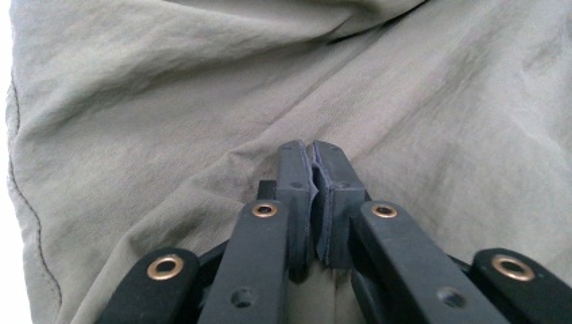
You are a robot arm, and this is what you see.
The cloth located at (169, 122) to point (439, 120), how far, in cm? 13.6 cm
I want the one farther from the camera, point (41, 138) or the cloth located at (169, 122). the cloth located at (169, 122)
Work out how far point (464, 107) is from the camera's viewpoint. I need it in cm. 15.7 cm
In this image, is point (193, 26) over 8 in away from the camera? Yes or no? no
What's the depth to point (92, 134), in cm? 12.2 cm
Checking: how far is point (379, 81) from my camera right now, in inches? 6.1 in
